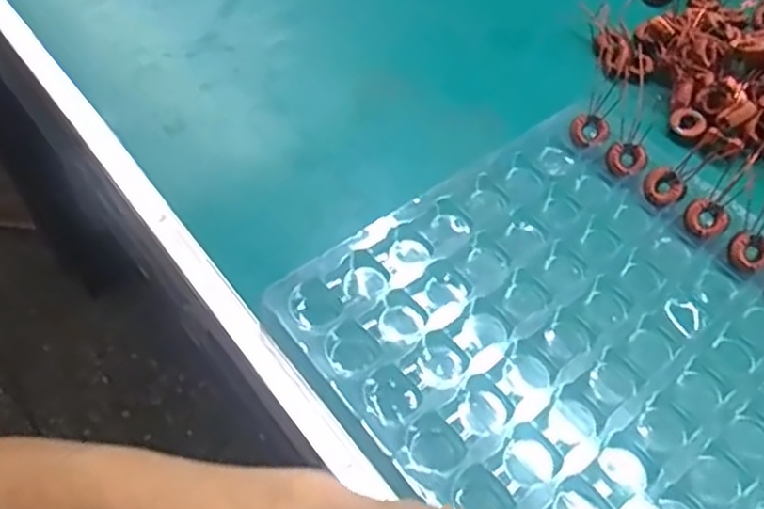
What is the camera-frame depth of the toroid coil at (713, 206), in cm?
48.7
